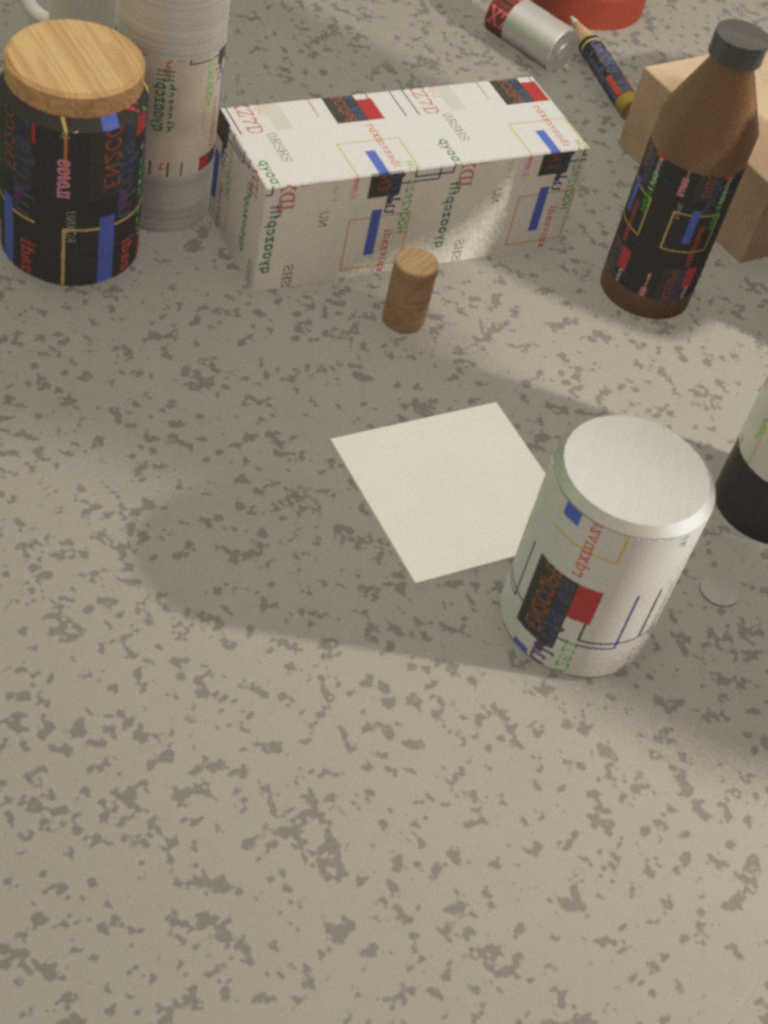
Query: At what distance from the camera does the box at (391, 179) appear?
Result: 33.5in.
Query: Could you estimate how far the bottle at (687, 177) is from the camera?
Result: 33.2in.
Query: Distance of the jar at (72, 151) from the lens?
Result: 30.5in.
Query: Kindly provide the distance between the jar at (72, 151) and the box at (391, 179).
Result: 7.1in.
